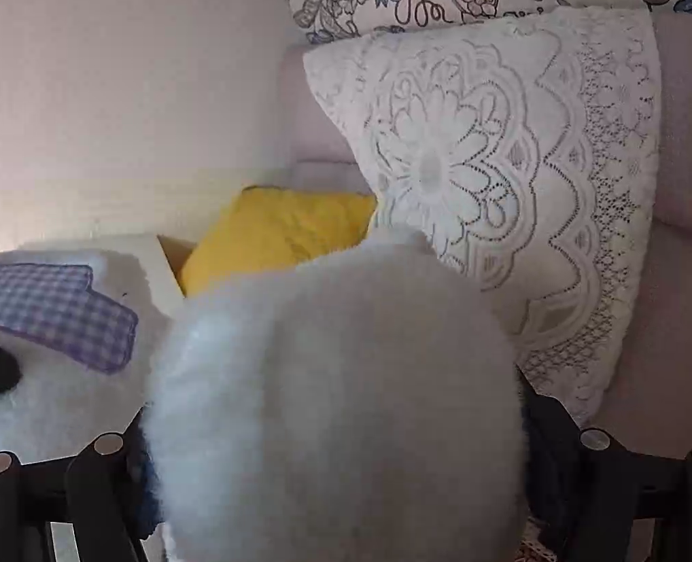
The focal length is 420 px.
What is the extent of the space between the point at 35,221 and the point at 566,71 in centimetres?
89.6

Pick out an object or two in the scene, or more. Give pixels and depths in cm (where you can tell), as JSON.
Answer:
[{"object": "plush toy", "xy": [334, 440], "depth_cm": 7.4}, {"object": "lace cushion", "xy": [504, 189]}, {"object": "smaller cushion", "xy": [280, 230], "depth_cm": 67.9}]

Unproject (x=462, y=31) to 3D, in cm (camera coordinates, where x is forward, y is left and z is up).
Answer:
(44.9, -14.9, 31.5)

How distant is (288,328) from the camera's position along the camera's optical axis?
89mm

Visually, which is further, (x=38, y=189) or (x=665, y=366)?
(x=38, y=189)

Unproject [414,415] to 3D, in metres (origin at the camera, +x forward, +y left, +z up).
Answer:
(0.080, -0.014, -0.027)

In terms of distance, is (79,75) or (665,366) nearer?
(665,366)

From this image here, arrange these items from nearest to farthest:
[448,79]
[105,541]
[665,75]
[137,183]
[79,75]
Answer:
[105,541] < [665,75] < [448,79] < [79,75] < [137,183]

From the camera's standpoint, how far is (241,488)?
2.65 inches

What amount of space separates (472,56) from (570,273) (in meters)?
0.272

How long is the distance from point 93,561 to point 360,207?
24.16 inches

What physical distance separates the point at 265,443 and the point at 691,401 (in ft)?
1.474

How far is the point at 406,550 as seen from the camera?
6.8cm

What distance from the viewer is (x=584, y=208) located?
36.0 centimetres

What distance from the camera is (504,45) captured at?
390 mm

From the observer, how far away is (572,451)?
7.3 cm

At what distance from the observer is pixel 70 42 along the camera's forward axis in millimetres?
574

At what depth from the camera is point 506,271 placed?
1.436 ft
